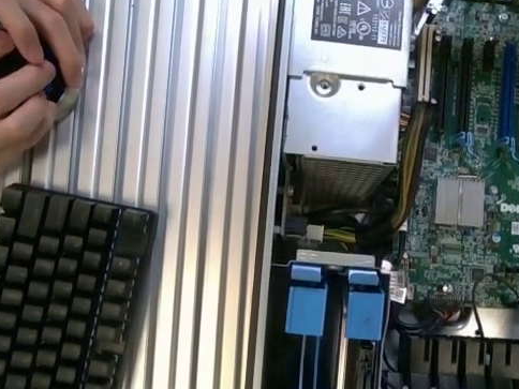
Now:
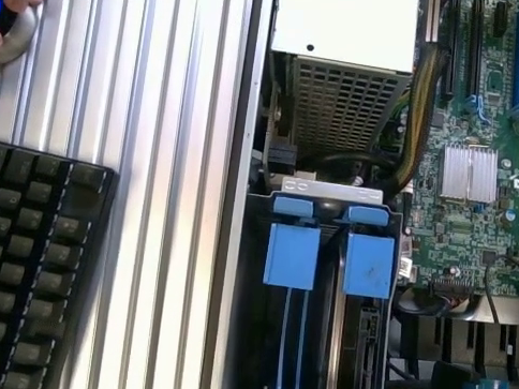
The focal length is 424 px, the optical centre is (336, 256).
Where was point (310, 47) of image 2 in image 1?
[314, 148]
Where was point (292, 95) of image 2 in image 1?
[302, 172]
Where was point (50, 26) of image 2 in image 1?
[92, 85]
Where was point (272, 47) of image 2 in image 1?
[284, 150]
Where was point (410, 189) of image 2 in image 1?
[404, 227]
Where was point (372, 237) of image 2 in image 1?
[367, 293]
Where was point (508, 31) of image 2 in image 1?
[496, 66]
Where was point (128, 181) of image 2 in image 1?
[165, 218]
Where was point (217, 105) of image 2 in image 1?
[237, 146]
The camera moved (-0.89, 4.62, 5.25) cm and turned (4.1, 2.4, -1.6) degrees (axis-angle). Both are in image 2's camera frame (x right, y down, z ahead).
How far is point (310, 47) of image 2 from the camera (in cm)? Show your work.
Match in image 1: (314, 148)
Lens distortion: small
Corrected for the turn = (314, 148) rotated by (-4.1, -2.4, 1.6) degrees = (299, 179)
Disparity in y = 179 - 47 = 132 px
Pixels from centre = 179 - 256 = -77 px
Depth = (focal length * move down - pixels from centre * move ahead) / disparity = (424 * 4.62 - (-77) * 5.25) / 132 = (1958.88 - (-404.25)) / 132 = 2363.13 / 132 = 17.9 cm
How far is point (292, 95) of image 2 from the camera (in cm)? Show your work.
Match in image 1: (302, 172)
Lens distortion: small
Corrected for the turn = (302, 172) rotated by (-4.1, -2.4, 1.6) degrees = (286, 202)
Disparity in y = 202 - 95 = 107 px
Pixels from centre = 202 - 256 = -54 px
Depth = (focal length * move down - pixels from centre * move ahead) / disparity = (424 * 4.62 - (-54) * 5.25) / 107 = (1958.88 - (-283.5)) / 107 = 2242.38 / 107 = 21.0 cm
